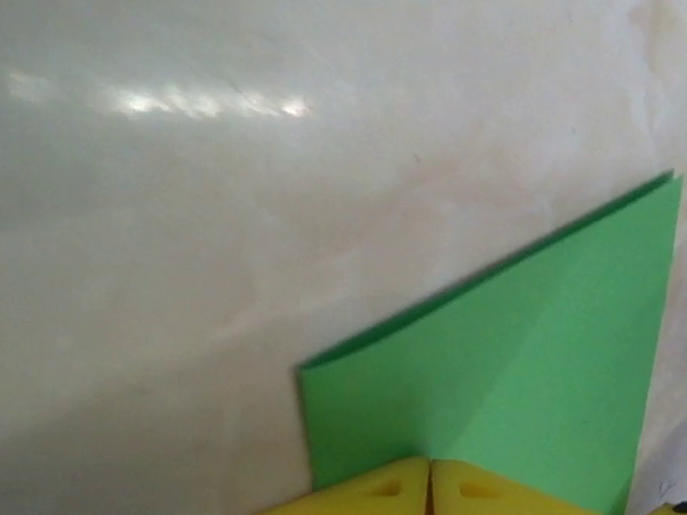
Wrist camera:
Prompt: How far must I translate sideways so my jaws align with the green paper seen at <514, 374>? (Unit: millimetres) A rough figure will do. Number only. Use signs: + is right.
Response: 15

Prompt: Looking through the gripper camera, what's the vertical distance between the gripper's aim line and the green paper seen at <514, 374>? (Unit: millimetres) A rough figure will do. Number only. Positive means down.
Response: -8

